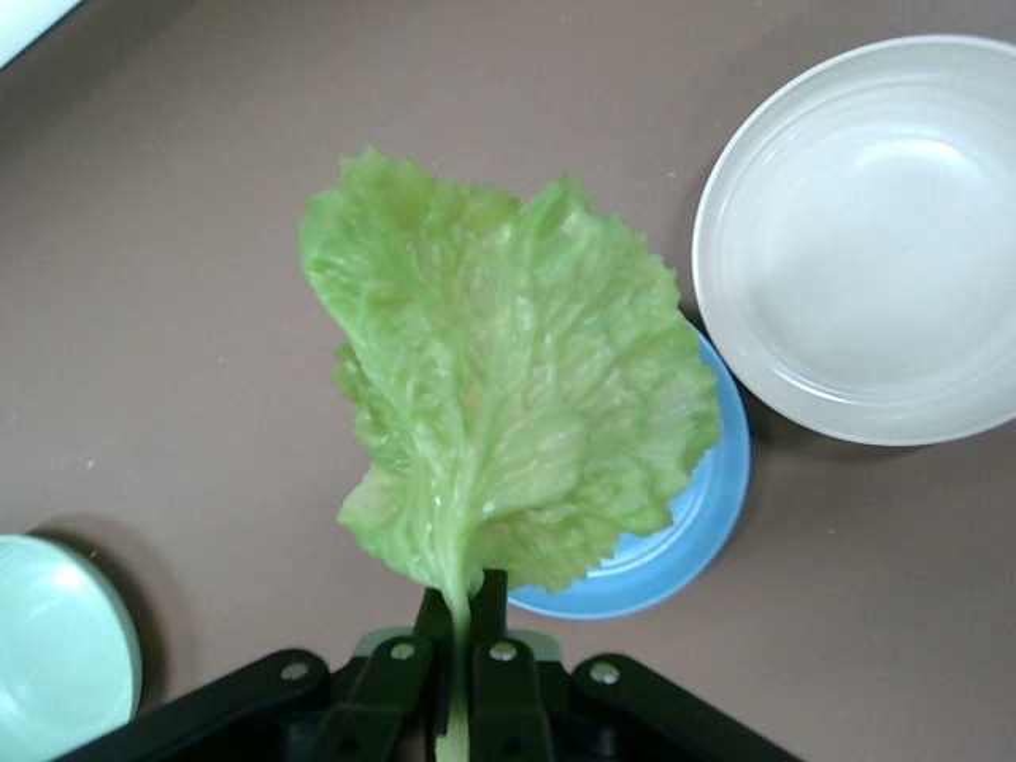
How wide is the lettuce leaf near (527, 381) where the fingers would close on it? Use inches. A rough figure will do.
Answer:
3 in wide.
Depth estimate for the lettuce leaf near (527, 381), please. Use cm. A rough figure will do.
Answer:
The camera is 13 cm from the lettuce leaf near (527, 381).
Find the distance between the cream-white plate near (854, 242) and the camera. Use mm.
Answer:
About 327 mm.
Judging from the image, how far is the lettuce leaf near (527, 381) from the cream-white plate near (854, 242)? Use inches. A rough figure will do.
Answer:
That's roughly 11 in.
